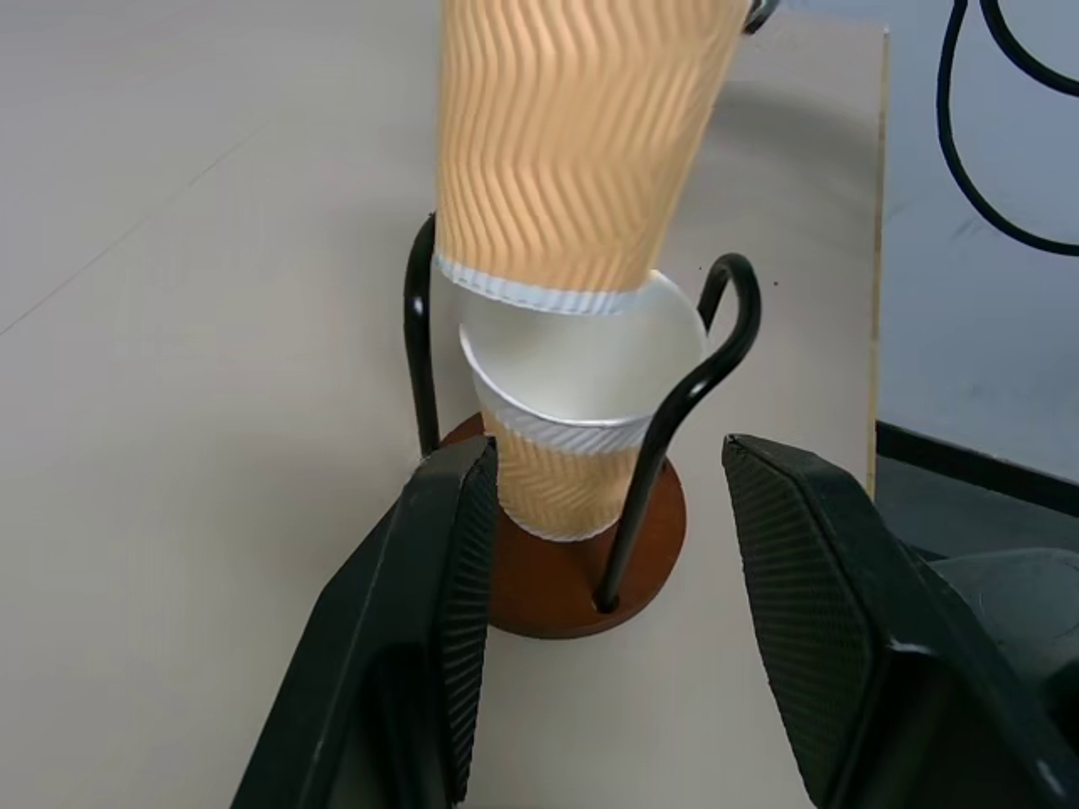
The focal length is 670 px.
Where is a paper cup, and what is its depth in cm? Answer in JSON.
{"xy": [579, 101], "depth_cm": 11.9}
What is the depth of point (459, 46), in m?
0.125
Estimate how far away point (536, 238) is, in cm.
13.7
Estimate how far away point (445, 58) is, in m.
0.132
